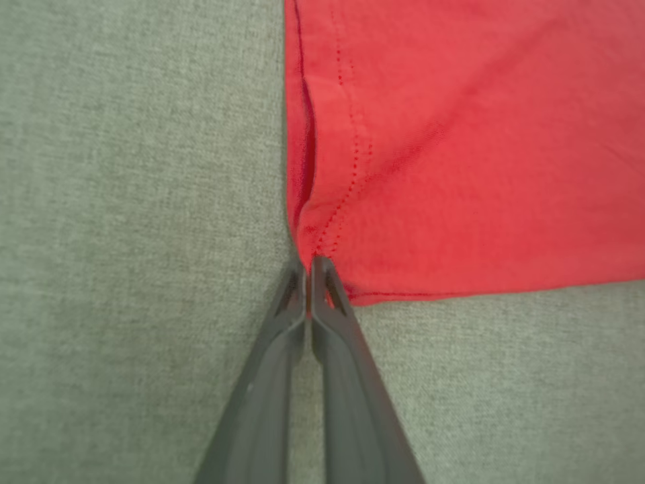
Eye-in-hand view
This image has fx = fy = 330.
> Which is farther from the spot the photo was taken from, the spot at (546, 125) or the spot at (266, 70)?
The spot at (546, 125).
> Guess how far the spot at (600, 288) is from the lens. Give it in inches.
5.0 in.
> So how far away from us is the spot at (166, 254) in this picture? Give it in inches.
3.2 in.
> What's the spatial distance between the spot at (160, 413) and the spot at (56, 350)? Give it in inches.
1.1 in.
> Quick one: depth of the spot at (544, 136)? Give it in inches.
5.3 in.
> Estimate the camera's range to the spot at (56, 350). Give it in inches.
2.8 in.
